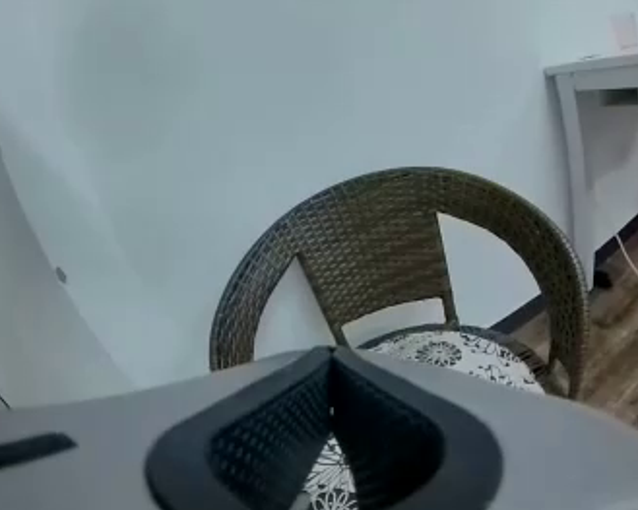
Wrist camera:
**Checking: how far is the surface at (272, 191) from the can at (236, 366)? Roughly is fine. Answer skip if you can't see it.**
skip

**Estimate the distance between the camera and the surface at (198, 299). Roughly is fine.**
From the look of it, the surface at (198, 299) is 635 millimeters from the camera.

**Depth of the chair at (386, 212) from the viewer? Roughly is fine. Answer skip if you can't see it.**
The estimated depth of the chair at (386, 212) from the camera is 540 millimeters.

